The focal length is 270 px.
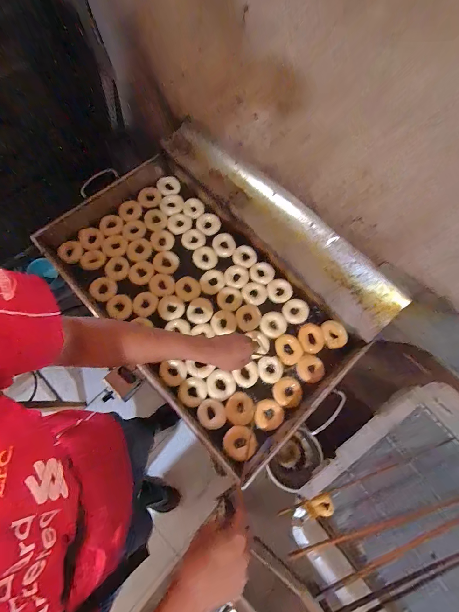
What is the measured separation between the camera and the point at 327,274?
2.422ft

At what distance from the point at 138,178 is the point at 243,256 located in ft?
1.321

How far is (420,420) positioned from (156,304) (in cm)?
77.3

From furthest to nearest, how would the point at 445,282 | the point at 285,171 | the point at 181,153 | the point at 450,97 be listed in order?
the point at 181,153, the point at 285,171, the point at 445,282, the point at 450,97

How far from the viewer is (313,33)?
0.430 meters

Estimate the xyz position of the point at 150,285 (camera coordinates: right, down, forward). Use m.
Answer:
(-0.228, -0.059, 0.790)

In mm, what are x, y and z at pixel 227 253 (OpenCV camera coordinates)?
(-5, -159, 833)

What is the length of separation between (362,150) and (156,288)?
1.921ft

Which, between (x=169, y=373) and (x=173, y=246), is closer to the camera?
(x=169, y=373)

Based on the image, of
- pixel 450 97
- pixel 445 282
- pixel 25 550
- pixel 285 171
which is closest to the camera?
pixel 25 550

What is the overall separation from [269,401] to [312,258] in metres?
0.404

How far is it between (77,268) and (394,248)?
83.5 cm

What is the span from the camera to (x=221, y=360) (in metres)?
0.579

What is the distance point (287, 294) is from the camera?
0.811 metres

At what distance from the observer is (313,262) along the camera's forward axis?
760 mm

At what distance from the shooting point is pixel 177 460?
130.0 centimetres

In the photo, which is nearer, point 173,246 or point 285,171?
point 285,171

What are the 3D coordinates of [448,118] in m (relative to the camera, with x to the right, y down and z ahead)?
(0.299, -0.256, 0.371)

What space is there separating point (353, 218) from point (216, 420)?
0.586 m

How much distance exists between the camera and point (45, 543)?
11.40 inches

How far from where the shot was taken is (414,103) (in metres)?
0.385

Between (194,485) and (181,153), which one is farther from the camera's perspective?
(194,485)

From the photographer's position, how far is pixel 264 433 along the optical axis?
0.678m
